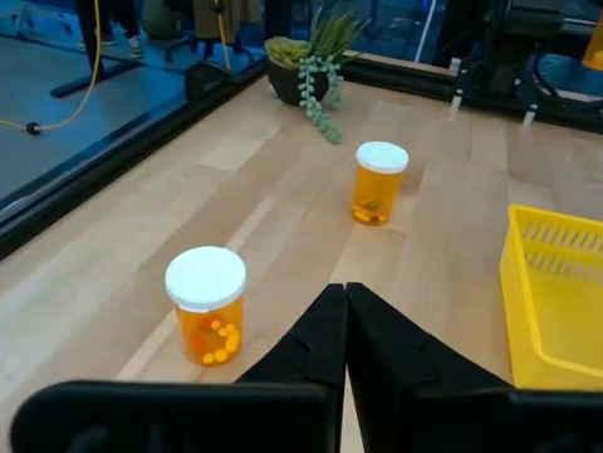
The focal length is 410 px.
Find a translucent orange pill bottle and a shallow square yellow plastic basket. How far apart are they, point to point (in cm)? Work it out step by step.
Translucent orange pill bottle: at (206, 272), depth: about 24.2 cm
Shallow square yellow plastic basket: at (597, 283), depth: about 33.9 cm
Gap across the image: about 30.7 cm
Depth gap = 33.9 - 24.2 = 9.7 cm
Distance = sqrt(gap across the image^2 + depth gap^2) = sqrt(30.7^2 + 9.7^2) = 32.2 cm
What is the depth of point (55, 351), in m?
0.262
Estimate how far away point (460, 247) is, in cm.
37.5
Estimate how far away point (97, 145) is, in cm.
217.1
